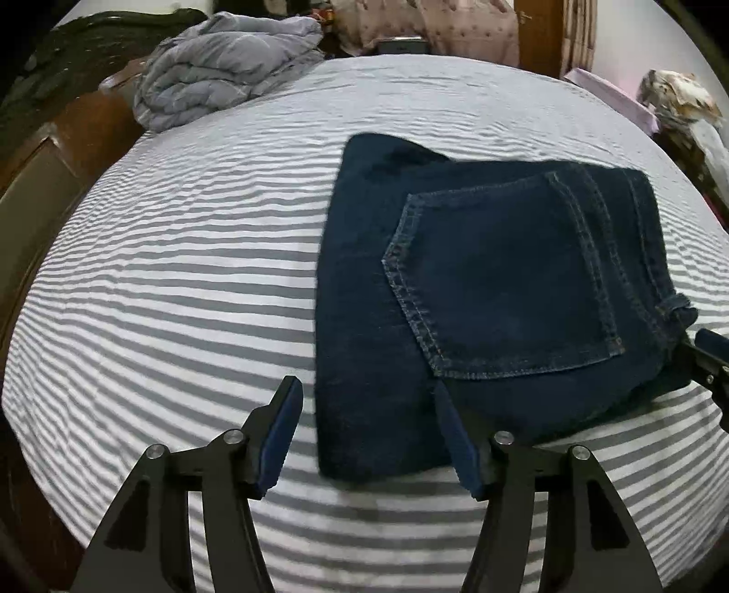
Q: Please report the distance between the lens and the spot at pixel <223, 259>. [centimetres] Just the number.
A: 23.8
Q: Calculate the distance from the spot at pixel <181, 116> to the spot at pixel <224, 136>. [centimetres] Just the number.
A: 40.4
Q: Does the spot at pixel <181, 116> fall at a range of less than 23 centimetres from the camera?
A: no
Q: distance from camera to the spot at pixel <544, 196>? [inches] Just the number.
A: 6.4
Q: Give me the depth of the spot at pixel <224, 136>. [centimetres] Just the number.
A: 42.1
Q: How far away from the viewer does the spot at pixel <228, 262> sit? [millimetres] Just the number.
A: 234
